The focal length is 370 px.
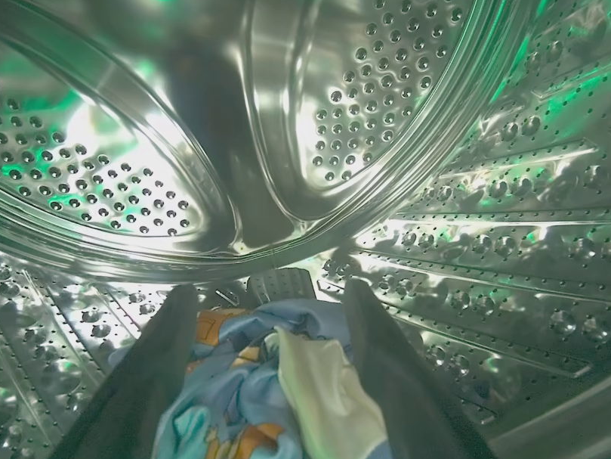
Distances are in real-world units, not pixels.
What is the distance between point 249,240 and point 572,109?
10.79 inches

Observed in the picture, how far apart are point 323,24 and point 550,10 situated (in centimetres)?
14.7

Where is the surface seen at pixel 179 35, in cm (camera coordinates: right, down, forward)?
(-8.2, -12.6, 23.1)

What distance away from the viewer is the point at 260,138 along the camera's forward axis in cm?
30.0

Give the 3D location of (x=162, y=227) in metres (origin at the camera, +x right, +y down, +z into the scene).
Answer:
(-0.138, -0.001, 0.348)

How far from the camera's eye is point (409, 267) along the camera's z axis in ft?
1.02

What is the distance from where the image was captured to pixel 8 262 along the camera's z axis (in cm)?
28.5

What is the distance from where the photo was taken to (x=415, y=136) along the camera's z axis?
327mm

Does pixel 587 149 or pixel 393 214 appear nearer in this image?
pixel 587 149

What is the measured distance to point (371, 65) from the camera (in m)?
0.29

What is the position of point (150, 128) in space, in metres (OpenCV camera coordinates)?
(-0.121, -0.078, 0.280)

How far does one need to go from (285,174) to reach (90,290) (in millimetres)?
204

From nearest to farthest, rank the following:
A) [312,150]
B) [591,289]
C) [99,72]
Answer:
1. [591,289]
2. [99,72]
3. [312,150]

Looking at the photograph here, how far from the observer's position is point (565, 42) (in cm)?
23.6

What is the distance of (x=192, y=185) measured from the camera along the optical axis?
1.055 ft

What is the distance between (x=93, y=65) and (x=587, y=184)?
319 mm

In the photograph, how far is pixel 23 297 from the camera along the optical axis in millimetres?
274

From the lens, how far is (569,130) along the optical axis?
9.14 inches

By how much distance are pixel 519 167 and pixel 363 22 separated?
0.15 m

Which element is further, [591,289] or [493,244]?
[493,244]

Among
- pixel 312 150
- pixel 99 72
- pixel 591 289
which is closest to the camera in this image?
pixel 591 289

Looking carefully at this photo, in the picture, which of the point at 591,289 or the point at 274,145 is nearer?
the point at 591,289

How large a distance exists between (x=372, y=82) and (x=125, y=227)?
25.6 cm
